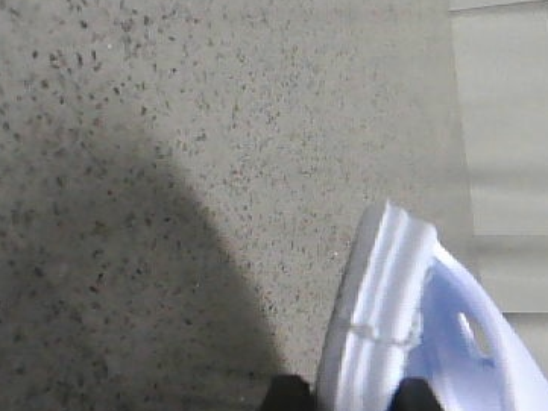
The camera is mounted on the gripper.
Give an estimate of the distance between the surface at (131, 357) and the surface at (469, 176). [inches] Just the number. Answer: 21.2
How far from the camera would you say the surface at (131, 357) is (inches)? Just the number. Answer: 8.3
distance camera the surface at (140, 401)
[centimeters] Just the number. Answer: 21.5
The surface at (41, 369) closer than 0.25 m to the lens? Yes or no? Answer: Yes.
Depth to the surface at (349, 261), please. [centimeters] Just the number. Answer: 11.3
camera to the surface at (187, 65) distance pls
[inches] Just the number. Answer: 9.2
